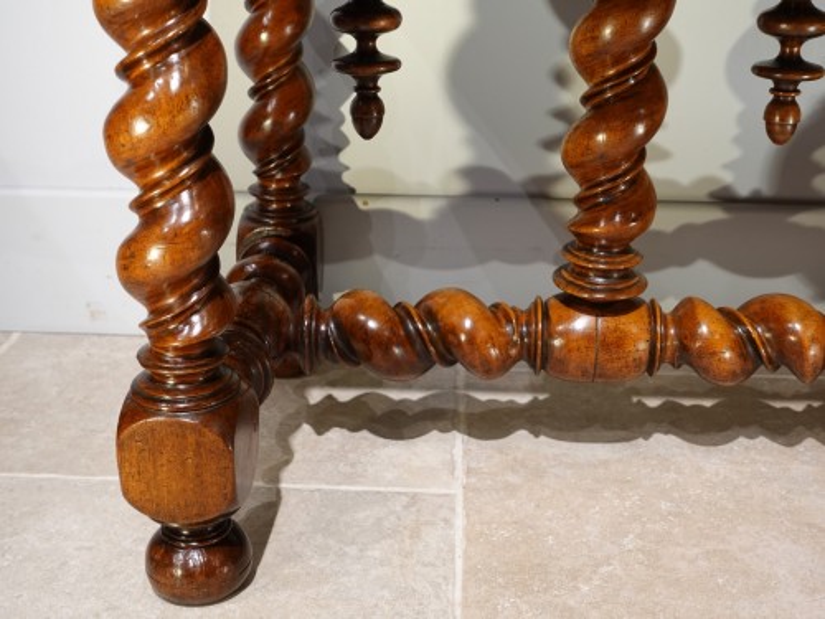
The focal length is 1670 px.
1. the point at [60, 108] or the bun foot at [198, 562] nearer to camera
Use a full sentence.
In the comparison between the point at [60, 108] and the bun foot at [198, 562], the closer to the camera is the bun foot at [198, 562].
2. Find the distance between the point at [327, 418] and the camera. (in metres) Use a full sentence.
The point at [327, 418] lies at roughly 1.22 m from the camera.
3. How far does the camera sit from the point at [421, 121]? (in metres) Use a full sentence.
Measured from the camera, the point at [421, 121] is 1.33 m away.
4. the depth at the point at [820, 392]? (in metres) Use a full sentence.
The estimated depth of the point at [820, 392] from the camera is 1.27 m.
